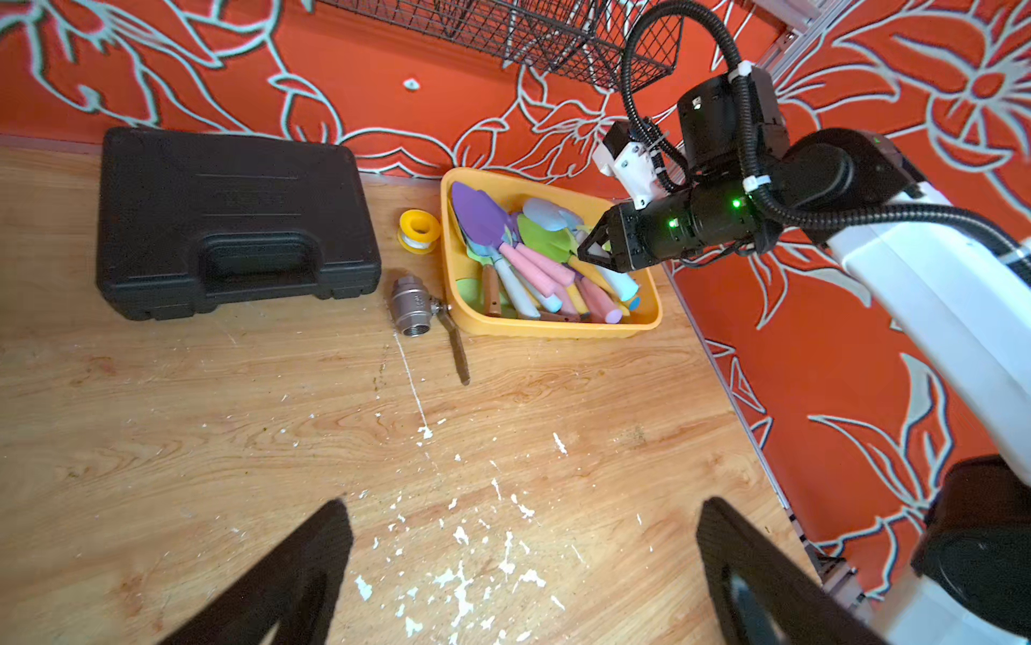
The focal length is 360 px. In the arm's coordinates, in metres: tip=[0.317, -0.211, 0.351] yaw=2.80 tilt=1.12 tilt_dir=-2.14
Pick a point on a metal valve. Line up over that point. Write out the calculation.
Metal valve: at (413, 305)
Going straight down, the gripper lands at: (375, 559)
Offset right in the image ≈ -0.014 m (as if seen from straight overhead; perspective puts the point's pixel right of the landing spot)
Offset up in the image ≈ 0.239 m
Image right, in the arm's axes = (cos(yaw), sin(yaw)) = (cos(2.80), sin(2.80)) = (-0.942, 0.335)
Image up, in the arm's axes = (-sin(yaw), cos(yaw)) = (-0.335, -0.942)
Move = offset right · image right + offset up · image up = -0.014 · (-0.942, 0.335) + 0.239 · (-0.335, -0.942) = (-0.067, -0.230) m
Goal = tip + move = (0.317, -0.211) + (-0.067, -0.230) = (0.250, -0.441) m
Length of the move = √((-0.067)² + (-0.230)²) = 0.240 m
Lined up before the move (within 0.02 m)? 0.240 ≥ 0.02, so no
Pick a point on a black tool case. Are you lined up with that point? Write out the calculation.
Black tool case: at (234, 218)
Going straight down, the gripper lands at: (375, 559)
Offset right in the image ≈ -0.206 m
Offset up in the image ≈ 0.271 m
Image right, in the arm's axes = (cos(yaw), sin(yaw)) = (cos(2.80), sin(2.80)) = (-0.942, 0.335)
Image up, in the arm's axes = (-sin(yaw), cos(yaw)) = (-0.335, -0.942)
Move = offset right · image right + offset up · image up = -0.206 · (-0.942, 0.335) + 0.271 · (-0.335, -0.942) = (0.103, -0.324) m
Goal = tip + move = (0.317, -0.211) + (0.103, -0.324) = (0.420, -0.535) m
Length of the move = √(0.103² + (-0.324)²) = 0.340 m
Lined up (within 0.02 m)? 0.340 ≥ 0.02, so no
